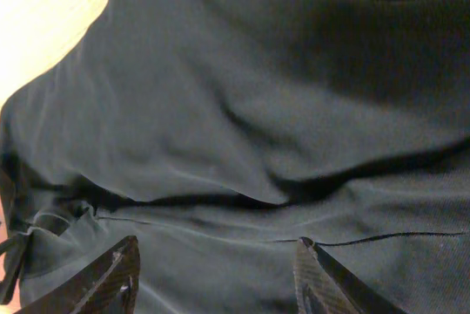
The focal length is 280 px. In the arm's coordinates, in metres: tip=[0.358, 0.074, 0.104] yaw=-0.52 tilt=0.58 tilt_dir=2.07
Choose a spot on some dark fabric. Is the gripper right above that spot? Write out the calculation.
Dark fabric: at (238, 126)
Where the gripper would land: (294, 191)
Offset right in the image ≈ -0.038 m
Offset up in the image ≈ 0.040 m
Image right, in the arm's axes = (cos(yaw), sin(yaw)) = (cos(-0.52), sin(-0.52)) = (0.868, -0.497)
Image up, in the arm's axes = (-sin(yaw), cos(yaw)) = (0.497, 0.868)
Move = offset right · image right + offset up · image up = -0.038 · (0.868, -0.497) + 0.040 · (0.497, 0.868) = (-0.013, 0.054) m
Target = tip + move = (0.358, 0.074) + (-0.013, 0.054) = (0.345, 0.128) m
Length of the move = √((-0.013)² + 0.054²) = 0.056 m
Lined up (within 0.02 m)? 0.056 ≥ 0.02, so no
